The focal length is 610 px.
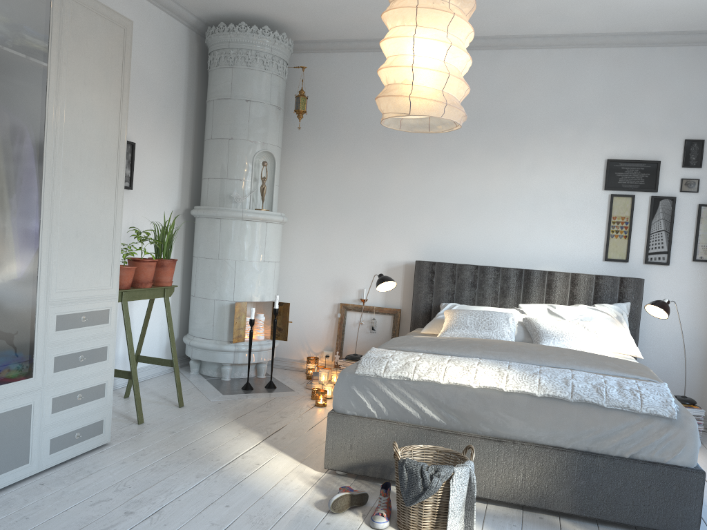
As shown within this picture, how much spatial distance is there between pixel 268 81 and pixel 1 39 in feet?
5.96

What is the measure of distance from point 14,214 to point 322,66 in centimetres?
282

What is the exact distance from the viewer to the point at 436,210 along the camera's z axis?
499cm

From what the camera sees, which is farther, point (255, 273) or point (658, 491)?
point (255, 273)

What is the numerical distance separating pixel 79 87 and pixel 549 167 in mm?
3380

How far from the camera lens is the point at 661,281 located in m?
4.53

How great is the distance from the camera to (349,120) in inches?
204

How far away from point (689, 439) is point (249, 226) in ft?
10.7

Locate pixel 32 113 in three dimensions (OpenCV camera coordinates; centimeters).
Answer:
(-199, -101, 378)

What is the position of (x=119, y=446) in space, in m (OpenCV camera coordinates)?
(-1.21, 0.89, 3.18)

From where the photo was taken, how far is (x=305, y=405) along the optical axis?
4.23m

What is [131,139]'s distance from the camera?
430 cm

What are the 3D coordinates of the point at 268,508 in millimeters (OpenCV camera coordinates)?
(-357, 979, 2583)

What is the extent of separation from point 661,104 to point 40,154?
4.31 metres

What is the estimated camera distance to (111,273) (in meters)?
3.10

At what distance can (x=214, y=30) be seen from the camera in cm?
472

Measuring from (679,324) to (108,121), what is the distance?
4054 millimetres

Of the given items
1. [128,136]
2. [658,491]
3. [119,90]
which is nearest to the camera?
[658,491]

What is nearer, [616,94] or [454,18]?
[454,18]

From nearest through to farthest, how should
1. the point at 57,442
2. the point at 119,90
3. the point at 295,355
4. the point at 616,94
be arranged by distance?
the point at 57,442
the point at 119,90
the point at 616,94
the point at 295,355

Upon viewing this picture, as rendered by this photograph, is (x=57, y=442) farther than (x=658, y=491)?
Yes

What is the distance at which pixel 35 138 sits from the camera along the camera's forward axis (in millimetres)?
3736

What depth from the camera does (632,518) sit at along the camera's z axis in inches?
102
